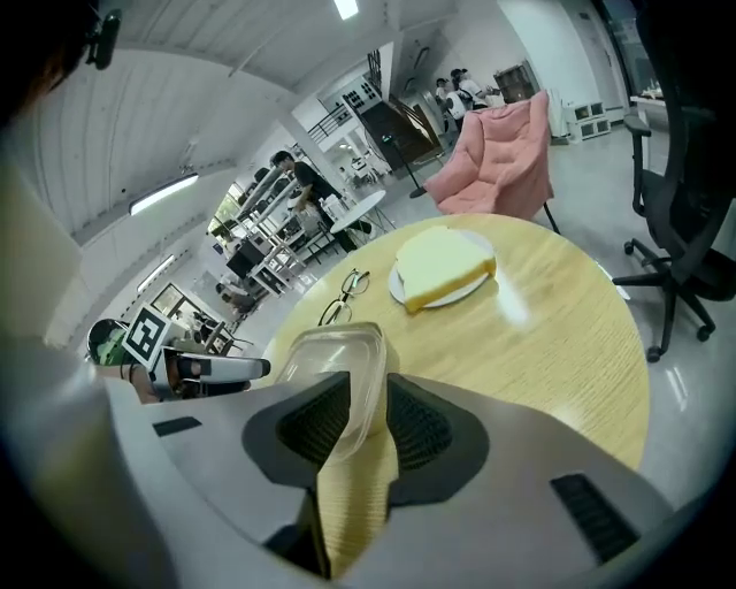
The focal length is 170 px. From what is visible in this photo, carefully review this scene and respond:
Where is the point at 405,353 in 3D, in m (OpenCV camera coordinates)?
(0.040, 0.073, 0.183)

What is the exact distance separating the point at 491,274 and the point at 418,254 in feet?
0.329

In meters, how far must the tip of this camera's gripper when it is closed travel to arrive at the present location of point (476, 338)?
0.114

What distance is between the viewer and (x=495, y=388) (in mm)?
109

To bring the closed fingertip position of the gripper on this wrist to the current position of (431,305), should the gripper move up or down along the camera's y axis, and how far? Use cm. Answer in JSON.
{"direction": "up", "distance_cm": 3.4}

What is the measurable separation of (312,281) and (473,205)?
260.2 centimetres

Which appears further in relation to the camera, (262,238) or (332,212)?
(262,238)

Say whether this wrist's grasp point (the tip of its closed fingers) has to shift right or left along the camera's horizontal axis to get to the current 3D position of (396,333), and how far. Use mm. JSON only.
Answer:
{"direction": "right", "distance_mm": 41}

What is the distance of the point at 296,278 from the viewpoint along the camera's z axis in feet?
11.748

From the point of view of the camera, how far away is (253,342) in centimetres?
290.4

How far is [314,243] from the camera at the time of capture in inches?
122.47

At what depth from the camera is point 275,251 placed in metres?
3.161

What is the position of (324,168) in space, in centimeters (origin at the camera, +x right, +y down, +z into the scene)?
(-83.6, -227.7, 288.0)

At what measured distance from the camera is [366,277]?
13.48 inches

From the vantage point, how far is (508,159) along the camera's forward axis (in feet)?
2.327

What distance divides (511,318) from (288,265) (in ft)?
14.244

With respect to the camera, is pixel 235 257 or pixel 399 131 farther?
pixel 399 131

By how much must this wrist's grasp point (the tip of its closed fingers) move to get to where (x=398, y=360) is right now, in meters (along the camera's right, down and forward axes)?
(0.039, 0.027, 0.074)

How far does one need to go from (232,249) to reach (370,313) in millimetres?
3705

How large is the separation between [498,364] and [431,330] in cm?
7.6

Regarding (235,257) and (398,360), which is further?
(235,257)

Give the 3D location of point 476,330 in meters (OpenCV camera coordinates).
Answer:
(0.103, 0.041, 0.149)

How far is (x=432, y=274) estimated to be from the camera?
0.196 meters

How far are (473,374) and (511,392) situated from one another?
0.035 metres

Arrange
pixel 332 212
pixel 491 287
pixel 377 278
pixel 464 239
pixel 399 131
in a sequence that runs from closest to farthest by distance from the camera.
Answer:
pixel 491 287, pixel 464 239, pixel 377 278, pixel 332 212, pixel 399 131

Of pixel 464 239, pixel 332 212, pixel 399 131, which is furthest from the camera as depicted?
pixel 399 131

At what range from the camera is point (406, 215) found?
2.403 meters
